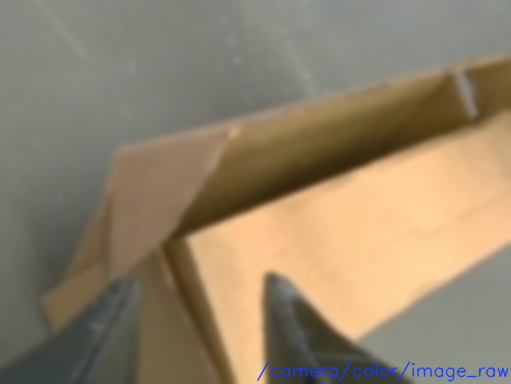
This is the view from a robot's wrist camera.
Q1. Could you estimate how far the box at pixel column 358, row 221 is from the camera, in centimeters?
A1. 22.0

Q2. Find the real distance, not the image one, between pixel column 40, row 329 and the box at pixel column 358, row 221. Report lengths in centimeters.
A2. 12.1

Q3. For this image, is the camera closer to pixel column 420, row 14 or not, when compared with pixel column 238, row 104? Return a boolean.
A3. False

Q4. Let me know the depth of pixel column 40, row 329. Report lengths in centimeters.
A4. 24.1

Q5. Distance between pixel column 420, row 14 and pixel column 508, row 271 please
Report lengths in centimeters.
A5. 18.1

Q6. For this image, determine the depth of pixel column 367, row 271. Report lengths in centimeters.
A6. 21.5

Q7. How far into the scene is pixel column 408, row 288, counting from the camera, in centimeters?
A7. 22.5

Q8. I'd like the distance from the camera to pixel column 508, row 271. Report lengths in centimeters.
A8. 41.5

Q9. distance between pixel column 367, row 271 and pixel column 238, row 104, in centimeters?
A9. 15.0

